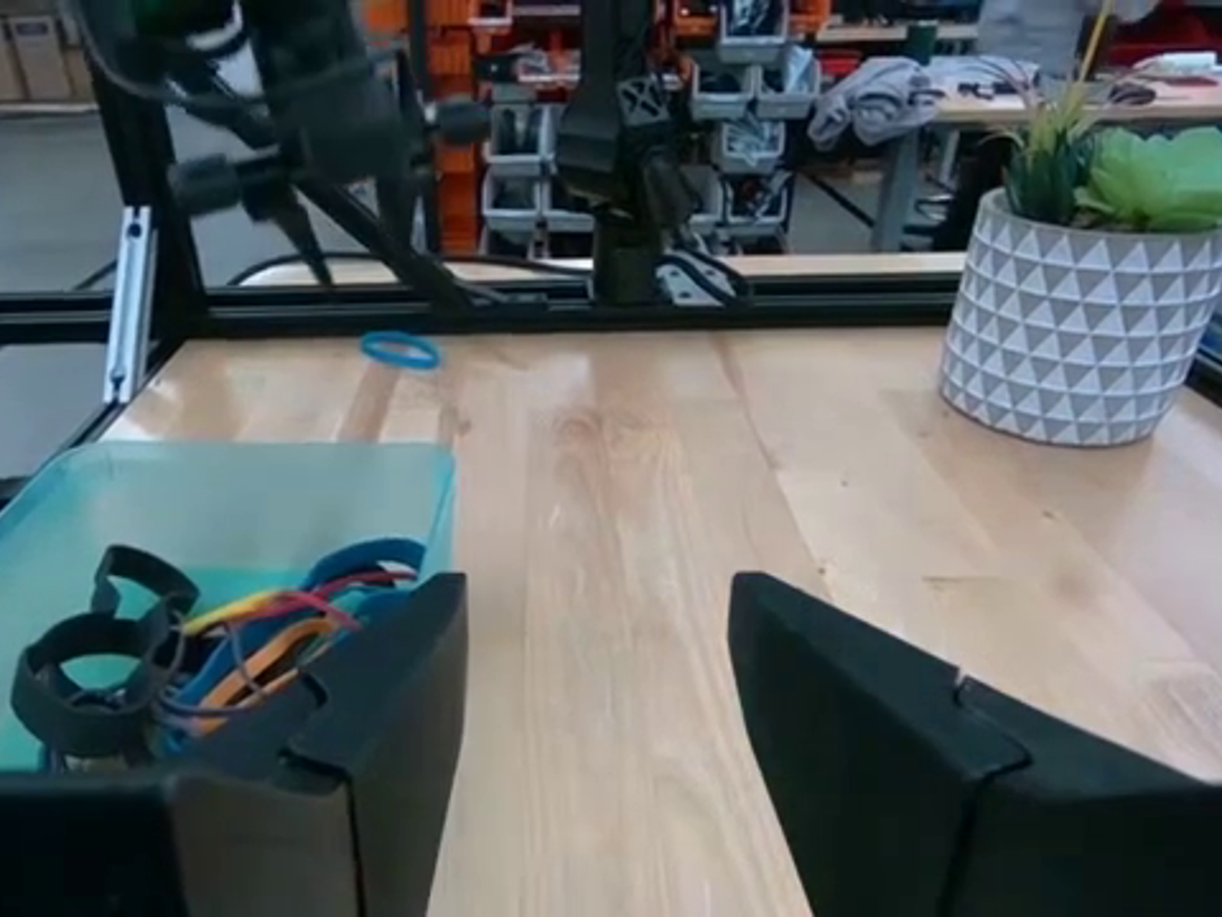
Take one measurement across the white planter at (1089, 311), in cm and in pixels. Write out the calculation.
Physical size ≈ 12.1 cm
Edges: (1069, 443), (1102, 232)
Size in pixels = √((1102 - 1069)² + (443 - 232)²) = 214 px
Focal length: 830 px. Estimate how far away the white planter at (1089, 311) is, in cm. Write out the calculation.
Distance = focal length · physical size / size in pixels = 830 · 12.1 / 214 = 46.9 cm
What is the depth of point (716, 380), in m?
0.58
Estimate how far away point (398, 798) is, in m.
0.07
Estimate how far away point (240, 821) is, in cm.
4.1
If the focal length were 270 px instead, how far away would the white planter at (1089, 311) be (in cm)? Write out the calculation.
Distance = focal length · physical size / size in pixels = 270 · 12.1 / 214 = 15.3 cm
